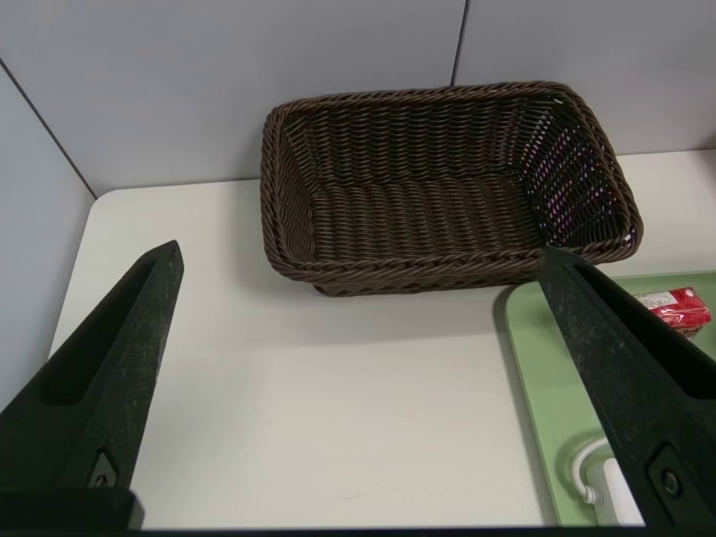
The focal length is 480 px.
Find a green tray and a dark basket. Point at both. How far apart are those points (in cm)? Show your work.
Green tray: pixel (564, 420), depth ≈ 38.8 cm
Dark basket: pixel (425, 181), depth ≈ 52.6 cm
Offset in the image plane ≈ 23.5 cm
Depth offset = 52.6 − 38.8 = 13.8 cm
Distance = √(offset in the image plane² + depth offset²) = √(23.5² + 13.8²) = 27.3 cm
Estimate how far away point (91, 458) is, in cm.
7.1
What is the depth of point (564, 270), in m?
0.11
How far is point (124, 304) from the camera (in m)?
0.10
